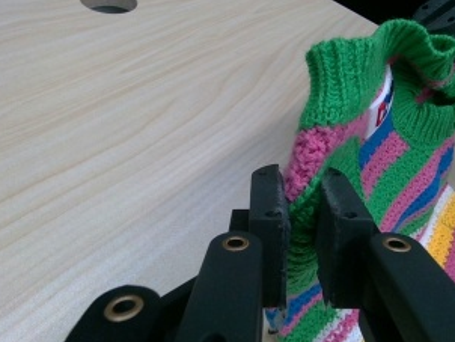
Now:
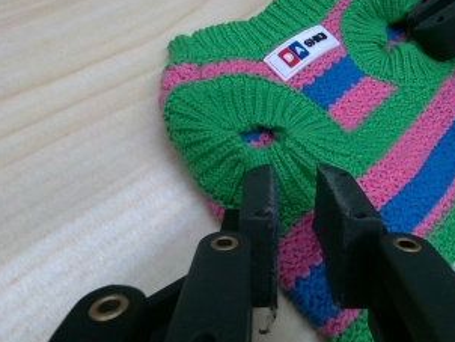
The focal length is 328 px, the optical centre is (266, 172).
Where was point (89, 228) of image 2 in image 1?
[95, 263]
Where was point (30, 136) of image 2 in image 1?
[53, 207]
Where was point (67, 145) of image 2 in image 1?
[77, 211]
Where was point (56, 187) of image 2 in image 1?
[72, 238]
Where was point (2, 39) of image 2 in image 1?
[30, 144]
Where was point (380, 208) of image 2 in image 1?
hidden
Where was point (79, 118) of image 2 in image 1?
[84, 193]
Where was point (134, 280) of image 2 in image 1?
hidden
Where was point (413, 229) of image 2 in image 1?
hidden
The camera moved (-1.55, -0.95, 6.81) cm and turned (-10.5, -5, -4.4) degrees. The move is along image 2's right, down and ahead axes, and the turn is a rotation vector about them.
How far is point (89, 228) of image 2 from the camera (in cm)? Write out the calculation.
Same point in image 1: (95, 263)
Lens distortion: small
With the camera's turn undone = (95, 263) rotated by (10.5, 5, 4.4) degrees = (130, 187)
Disparity in x = 130 − 89 = 41 px
Pixels from centre = 130 − 266 = -136 px
Depth = (focal length × move right − pixels from centre × move ahead) / disparity = (328 × (-1.55) − (-136) × 6.81) / 41 = (-508.4 − (-926.16)) / 41 = 417.76 / 41 = 10.2 cm
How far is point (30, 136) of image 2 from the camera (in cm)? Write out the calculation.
Same point in image 1: (53, 207)
Lens distortion: small
With the camera's turn undone = (53, 207) rotated by (10.5, 5, 4.4) degrees = (92, 132)
Disparity in x = 92 − 30 = 62 px
Pixels from centre = 92 − 266 = -174 px
Depth = (focal length × move right − pixels from centre × move ahead) / disparity = (328 × (-1.55) − (-174) × 6.81) / 62 = (-508.4 − (-1184.94)) / 62 = 676.54 / 62 = 10.9 cm
